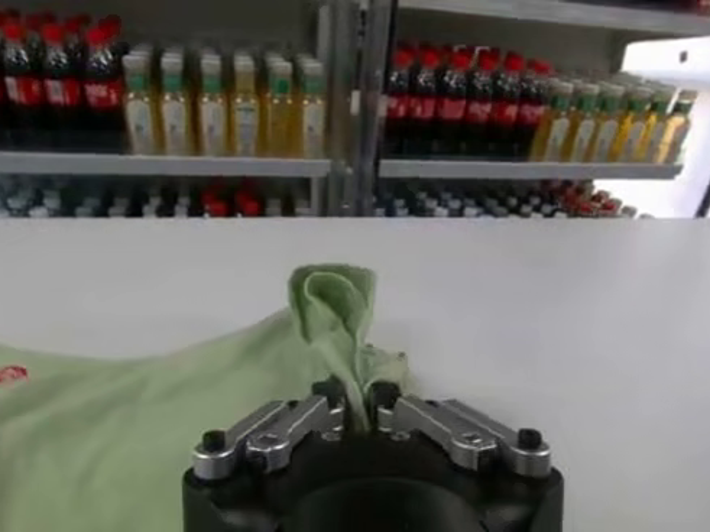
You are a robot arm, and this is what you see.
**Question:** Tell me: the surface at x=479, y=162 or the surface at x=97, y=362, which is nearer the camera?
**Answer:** the surface at x=97, y=362

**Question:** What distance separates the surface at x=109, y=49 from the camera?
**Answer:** 91.1cm

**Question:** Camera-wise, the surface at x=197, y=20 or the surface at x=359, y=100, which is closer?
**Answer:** the surface at x=359, y=100

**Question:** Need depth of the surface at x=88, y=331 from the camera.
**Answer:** 34.7cm

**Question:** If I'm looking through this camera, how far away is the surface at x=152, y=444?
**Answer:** 26.8cm

